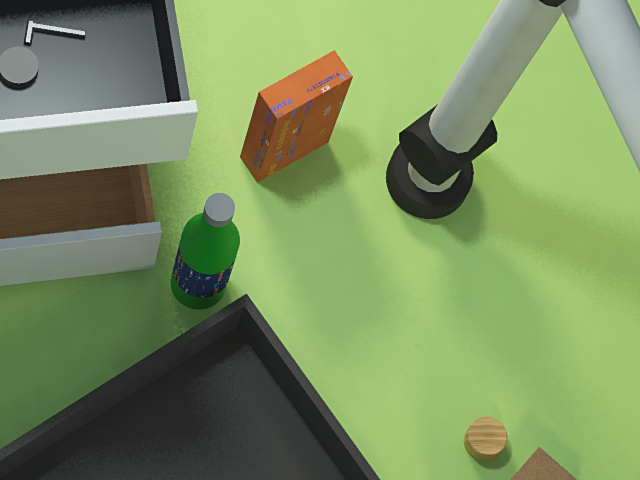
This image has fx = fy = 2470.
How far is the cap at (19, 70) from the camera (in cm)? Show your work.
Real size ≈ 3.9 cm
Opposite edges: (19, 47), (19, 87)
Apparent size = 87 − 47 = 40 px
Depth = focal length × real size / apparent size = 2470 × 3.9 / 40 = 240.8 cm
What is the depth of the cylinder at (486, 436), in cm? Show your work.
Real size ≈ 4.8 cm
Opposite edges: (472, 456), (498, 420)
Apparent size = √((498 − 472)² + (456 − 420)²) = 44 px
Depth = focal length × real size / apparent size = 2470 × 4.8 / 44 = 269.5 cm
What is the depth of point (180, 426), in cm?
258.3
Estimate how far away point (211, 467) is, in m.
2.572
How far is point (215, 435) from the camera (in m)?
2.584
